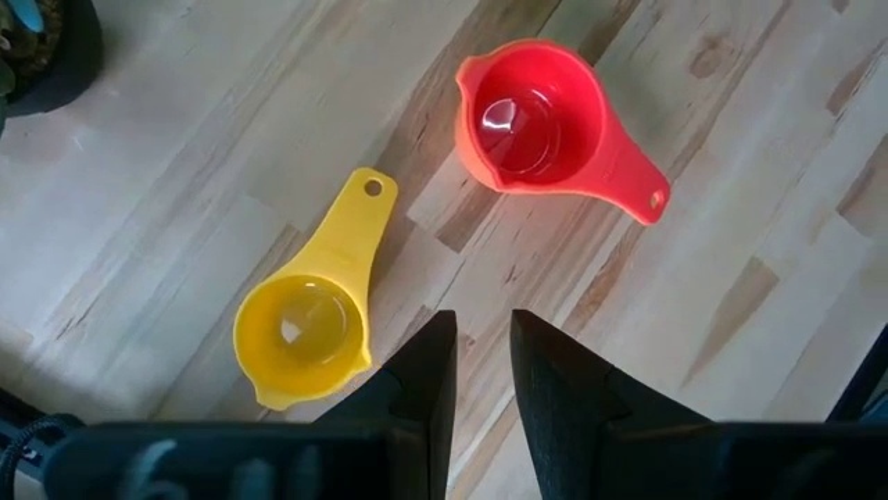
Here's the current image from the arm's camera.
Q1. Which direction, left or right, aligns the end effector with the yellow cup near 300,322?
A1. left

Q2. What advance is still needed to bring the fingertips level with the yellow cup near 300,322, in cm? No need to be exact.
A2. 15

